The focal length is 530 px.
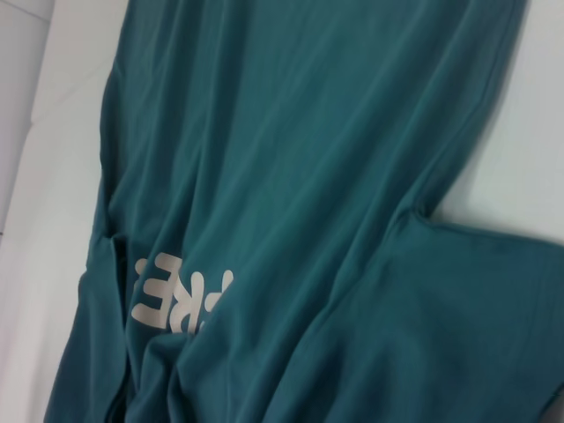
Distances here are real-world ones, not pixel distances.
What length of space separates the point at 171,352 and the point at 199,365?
0.118 ft

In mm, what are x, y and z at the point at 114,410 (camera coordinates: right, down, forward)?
(-122, 138, 380)

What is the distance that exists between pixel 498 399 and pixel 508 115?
112 mm

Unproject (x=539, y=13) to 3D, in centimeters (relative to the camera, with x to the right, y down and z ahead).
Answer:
(10.5, -8.3, 22.3)

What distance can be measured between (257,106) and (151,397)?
0.201 m

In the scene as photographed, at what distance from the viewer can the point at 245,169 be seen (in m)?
0.351

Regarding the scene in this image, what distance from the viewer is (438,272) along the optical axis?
21.9 centimetres

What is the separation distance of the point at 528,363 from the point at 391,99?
13.6 centimetres

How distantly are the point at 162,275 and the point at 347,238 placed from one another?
0.588 ft

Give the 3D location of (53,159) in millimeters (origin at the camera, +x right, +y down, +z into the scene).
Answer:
(-322, -75, 742)

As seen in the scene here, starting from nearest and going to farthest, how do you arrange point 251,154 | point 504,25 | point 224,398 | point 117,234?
point 504,25 < point 224,398 < point 251,154 < point 117,234

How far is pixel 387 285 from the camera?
0.776ft

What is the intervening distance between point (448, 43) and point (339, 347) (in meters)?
0.149

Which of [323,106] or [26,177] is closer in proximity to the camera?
[323,106]

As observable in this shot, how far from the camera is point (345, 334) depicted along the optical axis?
0.809 ft

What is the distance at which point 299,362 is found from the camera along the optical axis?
263mm

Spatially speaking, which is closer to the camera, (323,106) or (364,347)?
(364,347)

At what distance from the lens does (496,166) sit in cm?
21.9

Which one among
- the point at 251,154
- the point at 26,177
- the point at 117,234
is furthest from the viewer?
the point at 26,177

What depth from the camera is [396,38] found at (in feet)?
0.914

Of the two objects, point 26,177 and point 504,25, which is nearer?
point 504,25

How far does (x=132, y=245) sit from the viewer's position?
42.9 cm

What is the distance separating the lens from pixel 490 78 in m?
0.229
